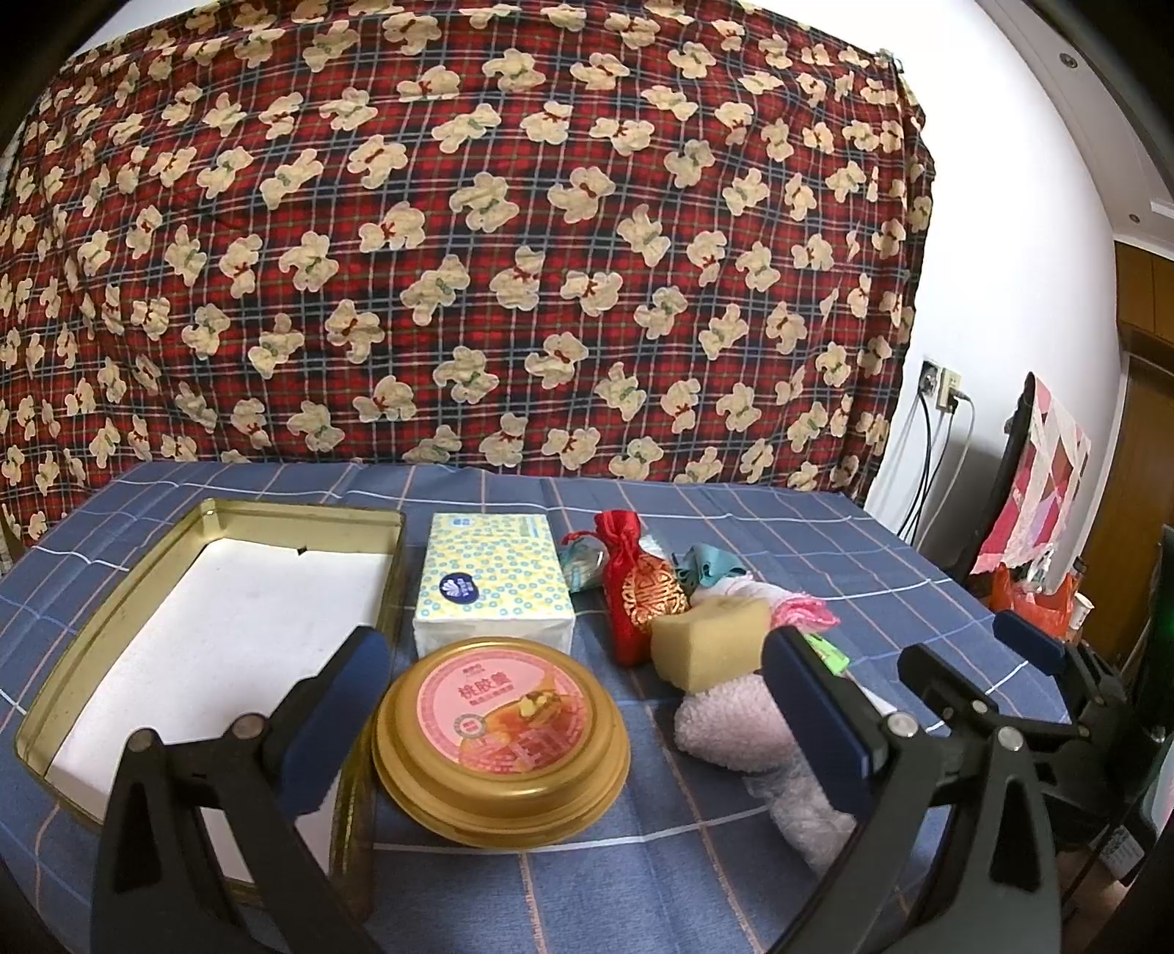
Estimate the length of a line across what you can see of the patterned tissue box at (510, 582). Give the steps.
Actual size ≈ 8.8 cm
Edge pixels: (420, 585), (564, 581)
Size in pixels = √((564 − 420)² + (585 − 581)²) = 144 px
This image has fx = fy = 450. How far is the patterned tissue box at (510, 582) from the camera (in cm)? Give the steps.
Depth = focal length × actual size / size in pixels = 450 × 8.8 / 144 = 27.5 cm
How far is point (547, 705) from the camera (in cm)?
18.5
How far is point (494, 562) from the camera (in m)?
0.28
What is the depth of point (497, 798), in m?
0.14
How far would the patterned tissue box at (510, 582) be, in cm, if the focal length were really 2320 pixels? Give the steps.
Depth = focal length × actual size / size in pixels = 2320 × 8.8 / 144 = 141.8 cm
